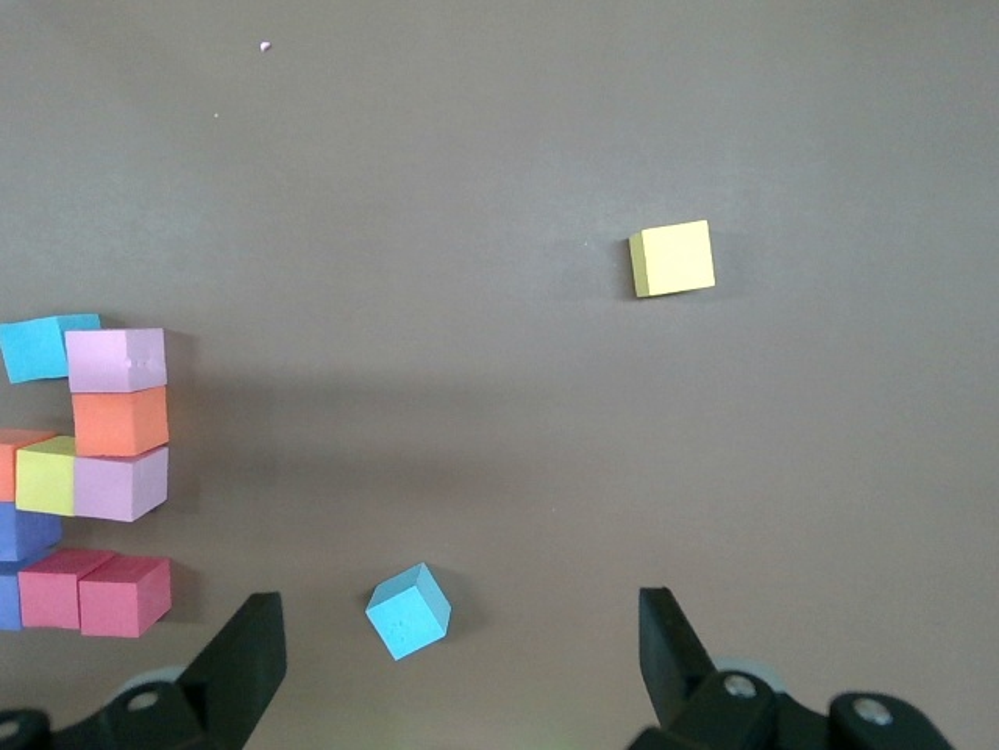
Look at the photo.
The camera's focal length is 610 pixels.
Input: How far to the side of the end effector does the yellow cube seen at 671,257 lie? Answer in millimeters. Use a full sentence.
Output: Lining my fingers up with the yellow cube seen at 671,257 takes a sideways move of 163 mm right.
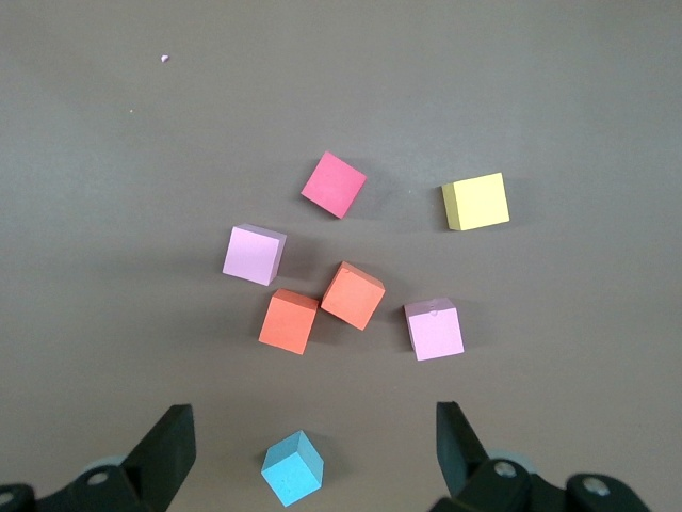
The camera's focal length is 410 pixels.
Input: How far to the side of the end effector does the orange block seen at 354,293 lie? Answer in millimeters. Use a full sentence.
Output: Lining my fingers up with the orange block seen at 354,293 takes a sideways move of 27 mm right.
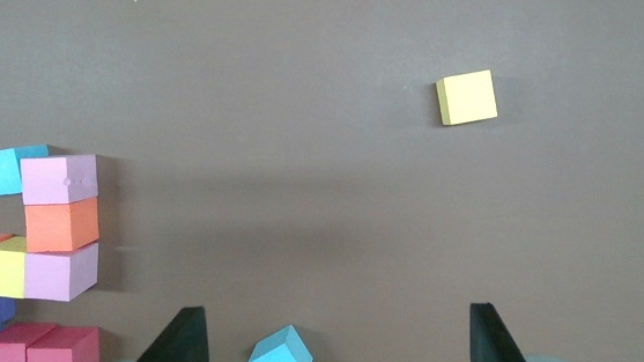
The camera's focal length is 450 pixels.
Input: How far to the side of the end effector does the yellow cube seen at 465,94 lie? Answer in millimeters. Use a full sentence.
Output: Lining my fingers up with the yellow cube seen at 465,94 takes a sideways move of 132 mm right.
